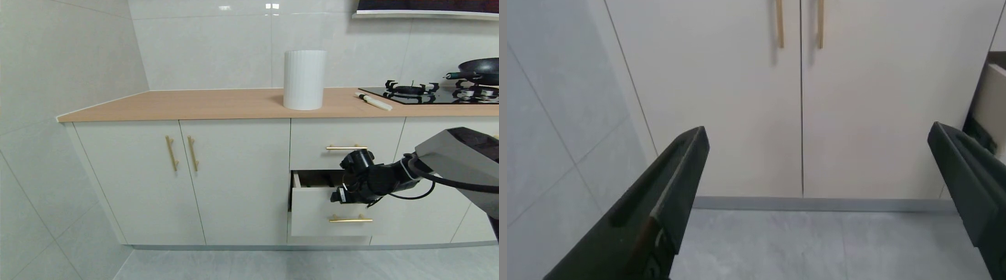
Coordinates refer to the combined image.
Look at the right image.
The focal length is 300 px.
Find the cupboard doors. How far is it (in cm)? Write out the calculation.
Pixel: (795, 80)
Edges: (635, 88), (800, 88)
Span in the image = 800 - 635 = 165 px
Physical span ~ 38.9 cm
Distance from the camera = focal length * physical span / span in the image = 300 * 38.9 / 165 = 70.7 cm
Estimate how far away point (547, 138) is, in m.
0.52
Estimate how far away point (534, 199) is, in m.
0.49
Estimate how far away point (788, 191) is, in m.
0.90
